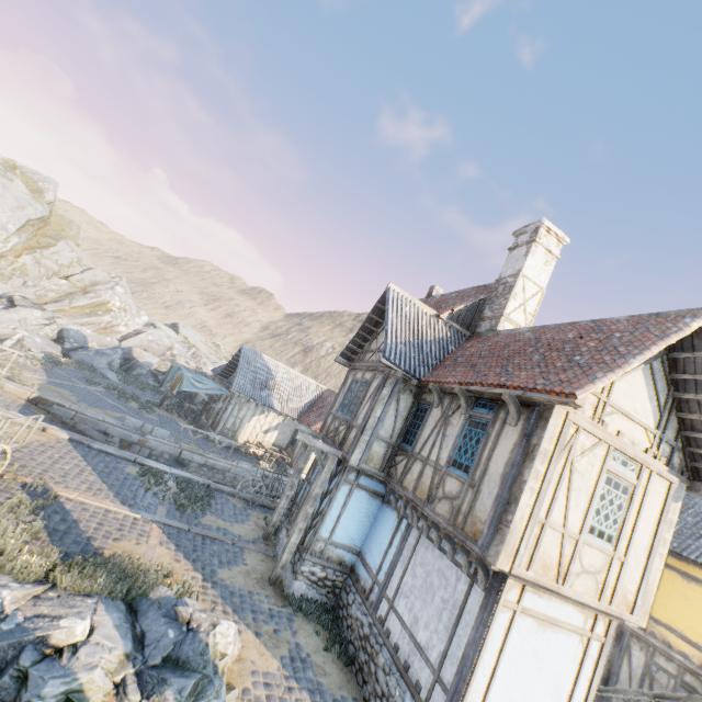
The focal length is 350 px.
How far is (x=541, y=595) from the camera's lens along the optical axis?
6.46m

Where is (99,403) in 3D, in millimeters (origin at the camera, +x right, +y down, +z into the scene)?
(-13447, 2783, 18750)

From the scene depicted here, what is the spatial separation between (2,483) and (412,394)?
10.8m

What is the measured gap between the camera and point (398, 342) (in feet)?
35.1

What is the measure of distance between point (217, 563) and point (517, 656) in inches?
295

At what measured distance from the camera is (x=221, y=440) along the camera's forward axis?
2266 centimetres

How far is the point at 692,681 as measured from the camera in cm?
1024

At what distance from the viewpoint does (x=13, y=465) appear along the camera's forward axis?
31.4 feet

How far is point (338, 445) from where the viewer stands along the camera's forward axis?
11172 mm

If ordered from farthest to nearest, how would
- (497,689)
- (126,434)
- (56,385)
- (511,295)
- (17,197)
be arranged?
(17,197) > (56,385) > (126,434) > (511,295) > (497,689)

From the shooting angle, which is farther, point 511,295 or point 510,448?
point 511,295

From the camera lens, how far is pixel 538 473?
6262 mm

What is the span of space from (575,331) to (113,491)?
1381cm

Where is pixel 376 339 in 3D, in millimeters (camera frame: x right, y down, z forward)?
(955, -427, 13000)

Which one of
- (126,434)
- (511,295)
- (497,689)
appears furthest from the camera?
(126,434)

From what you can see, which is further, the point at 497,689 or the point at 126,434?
the point at 126,434

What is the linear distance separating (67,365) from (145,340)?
10489 mm

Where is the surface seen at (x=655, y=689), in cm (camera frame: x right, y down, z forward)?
(933, 1037, 1076)

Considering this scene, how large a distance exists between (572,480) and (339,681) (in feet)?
21.4

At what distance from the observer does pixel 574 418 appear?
649cm

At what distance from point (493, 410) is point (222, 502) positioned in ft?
36.8

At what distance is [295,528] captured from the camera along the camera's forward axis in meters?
10.2

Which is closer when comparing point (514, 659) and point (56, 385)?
point (514, 659)
